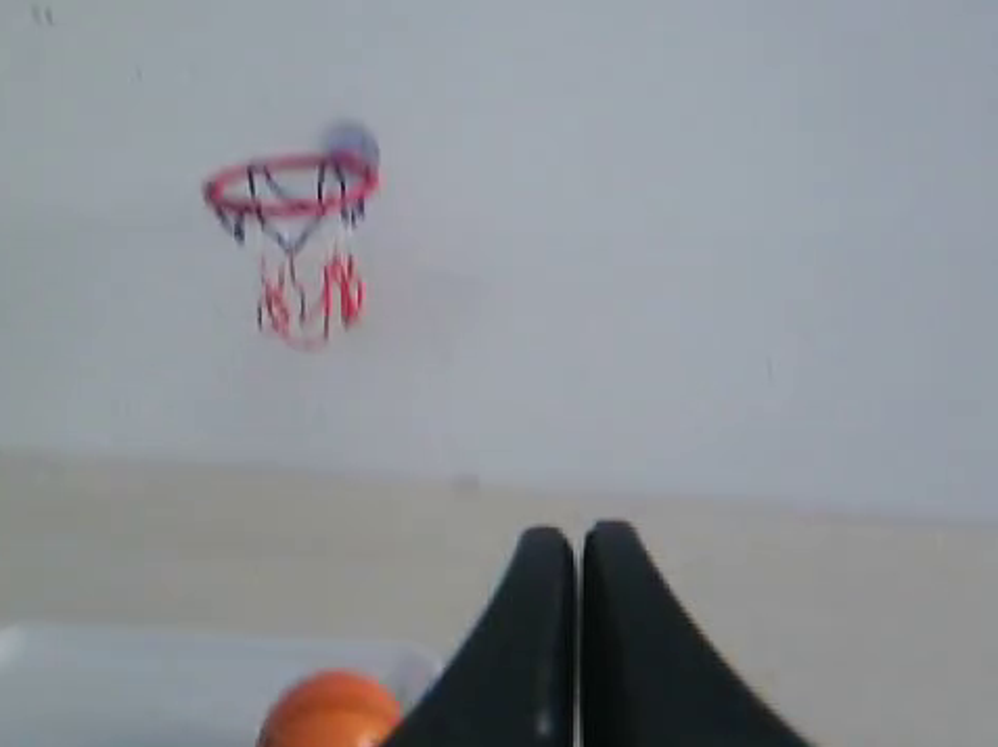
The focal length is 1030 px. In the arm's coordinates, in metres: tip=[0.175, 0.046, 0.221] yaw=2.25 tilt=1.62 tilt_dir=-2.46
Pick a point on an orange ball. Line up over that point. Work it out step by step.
Orange ball: at (323, 741)
Going straight down, the gripper lands: below the picture
Offset right in the picture ≈ -0.098 m
Offset up in the picture ≈ 0.237 m
Picture right, in the arm's axes = (cos(yaw), sin(yaw)) = (cos(2.25), sin(2.25)) = (-0.628, 0.778)
Picture up, in the arm's axes = (-sin(yaw), cos(yaw)) = (-0.778, -0.628)
Move = offset right × picture right + offset up × picture up = -0.098 × (-0.628, 0.778) + 0.237 × (-0.778, -0.628) = (-0.123, -0.225) m
Goal = tip + move = (0.175, 0.046) + (-0.123, -0.225) = (0.052, -0.179) m
Length of the move = √((-0.123)² + (-0.225)²) = 0.256 m
Lined up already (within 0.02 m)? 0.256 ≥ 0.02, so no
